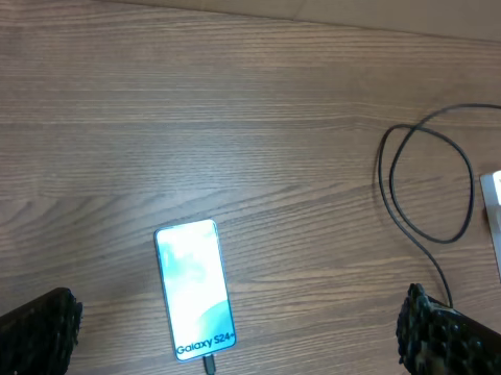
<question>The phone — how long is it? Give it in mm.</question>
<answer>158 mm.</answer>
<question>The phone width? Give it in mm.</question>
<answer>74 mm.</answer>
